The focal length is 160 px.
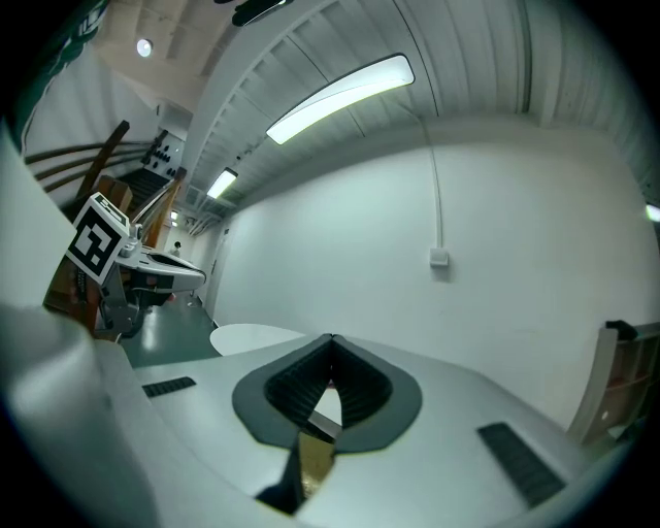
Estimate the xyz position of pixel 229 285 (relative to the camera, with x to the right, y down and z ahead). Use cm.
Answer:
(-154.6, 35.8, 217.8)

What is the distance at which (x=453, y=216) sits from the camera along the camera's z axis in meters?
0.693

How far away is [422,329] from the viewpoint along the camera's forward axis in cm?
65.9

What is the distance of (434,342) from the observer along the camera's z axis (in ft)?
1.990

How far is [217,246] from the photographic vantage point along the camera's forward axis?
3.306m

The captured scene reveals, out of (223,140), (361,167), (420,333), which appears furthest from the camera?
(223,140)

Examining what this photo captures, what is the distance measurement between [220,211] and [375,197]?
428.1 cm

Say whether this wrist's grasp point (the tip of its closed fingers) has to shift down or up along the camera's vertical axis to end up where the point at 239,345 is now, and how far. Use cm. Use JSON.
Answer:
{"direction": "down", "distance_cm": 32.3}

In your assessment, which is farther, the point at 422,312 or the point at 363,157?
the point at 363,157

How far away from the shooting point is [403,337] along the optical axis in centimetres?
69.9

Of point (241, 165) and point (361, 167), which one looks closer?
point (361, 167)

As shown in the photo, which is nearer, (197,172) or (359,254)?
(359,254)

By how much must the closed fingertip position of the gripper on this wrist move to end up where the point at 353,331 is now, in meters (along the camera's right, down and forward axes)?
(0.148, 0.355, 0.761)

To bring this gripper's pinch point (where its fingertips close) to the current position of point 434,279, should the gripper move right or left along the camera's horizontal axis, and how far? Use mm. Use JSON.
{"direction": "right", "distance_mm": 528}

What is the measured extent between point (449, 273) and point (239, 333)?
1.113 m

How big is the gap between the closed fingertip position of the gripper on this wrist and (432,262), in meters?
0.771

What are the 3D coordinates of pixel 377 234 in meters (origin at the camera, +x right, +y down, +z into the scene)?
(0.304, -0.171, 0.943)

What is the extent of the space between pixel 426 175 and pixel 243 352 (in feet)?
4.472

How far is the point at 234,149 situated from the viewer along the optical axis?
66.00 inches

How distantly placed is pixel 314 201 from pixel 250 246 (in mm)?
1179

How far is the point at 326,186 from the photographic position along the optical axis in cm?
138.2

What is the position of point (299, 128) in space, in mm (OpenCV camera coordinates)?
(-237, -1069, 1016)

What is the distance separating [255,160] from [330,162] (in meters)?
1.223

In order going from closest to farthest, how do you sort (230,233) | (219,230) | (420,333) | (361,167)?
(420,333) → (361,167) → (230,233) → (219,230)

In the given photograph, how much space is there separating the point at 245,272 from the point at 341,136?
195.5 cm

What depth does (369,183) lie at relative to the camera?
1.089 meters

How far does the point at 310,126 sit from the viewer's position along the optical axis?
1.280 m
